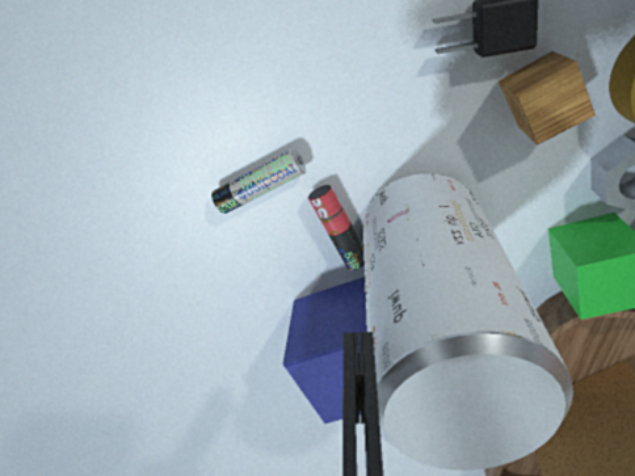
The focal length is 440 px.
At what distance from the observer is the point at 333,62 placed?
200 millimetres

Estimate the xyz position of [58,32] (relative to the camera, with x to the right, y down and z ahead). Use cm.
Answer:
(-11.8, -9.4, 20.3)

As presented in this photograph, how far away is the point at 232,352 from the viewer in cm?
31.0

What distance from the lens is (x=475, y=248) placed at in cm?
16.6

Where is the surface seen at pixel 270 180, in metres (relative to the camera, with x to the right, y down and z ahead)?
(-0.023, -0.029, 0.220)

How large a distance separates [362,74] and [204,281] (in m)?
0.16

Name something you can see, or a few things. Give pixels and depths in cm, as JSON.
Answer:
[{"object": "block", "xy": [324, 344], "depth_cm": 23.5}, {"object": "can", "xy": [454, 332], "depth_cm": 13.0}, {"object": "cube", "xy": [547, 96], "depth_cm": 17.5}, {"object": "plug", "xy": [499, 24], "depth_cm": 17.1}, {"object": "battery", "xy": [337, 226], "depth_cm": 23.3}]

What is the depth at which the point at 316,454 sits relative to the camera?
0.37 metres

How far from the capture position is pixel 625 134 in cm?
20.7

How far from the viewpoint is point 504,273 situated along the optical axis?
15.8cm

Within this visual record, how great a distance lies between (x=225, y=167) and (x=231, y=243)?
0.159 feet

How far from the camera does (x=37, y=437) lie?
0.37 metres

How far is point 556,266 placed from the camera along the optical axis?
0.802ft

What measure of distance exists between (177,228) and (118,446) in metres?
0.22
